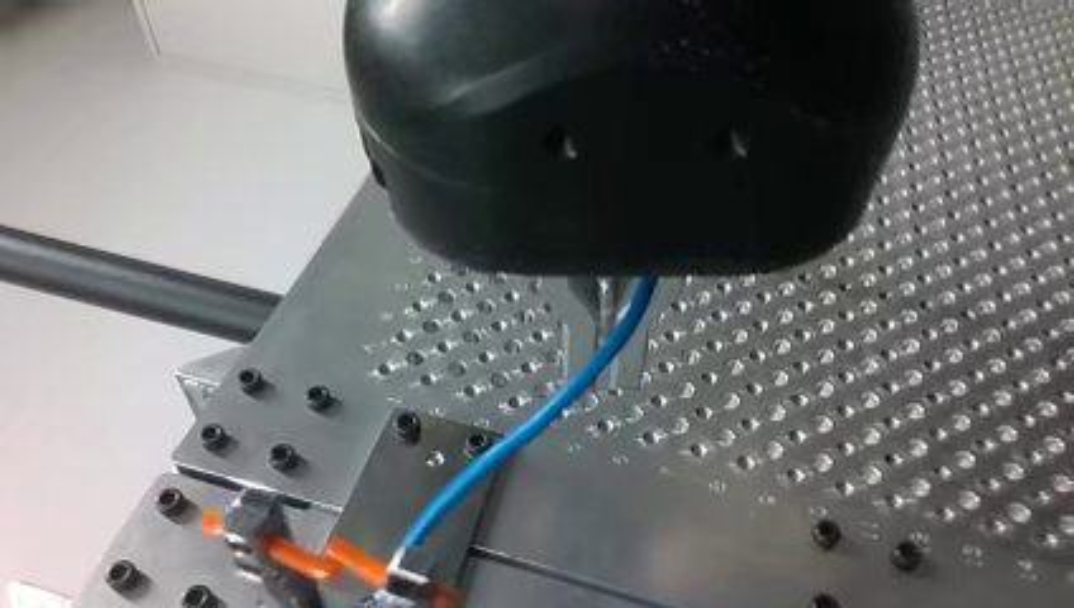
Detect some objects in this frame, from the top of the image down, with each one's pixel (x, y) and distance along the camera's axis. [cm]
1. black metal pole: [54, 267]; 40.9 cm
2. black bolt: [252, 381]; 32.6 cm
3. black bolt: [320, 399]; 32.3 cm
4. black bolt: [406, 426]; 31.6 cm
5. black bolt: [214, 437]; 31.0 cm
6. black bolt: [474, 444]; 31.1 cm
7. black bolt: [282, 457]; 30.8 cm
8. black bolt: [170, 502]; 29.0 cm
9. black bolt: [827, 533]; 30.1 cm
10. black bolt: [908, 556]; 29.7 cm
11. black bolt: [122, 576]; 27.1 cm

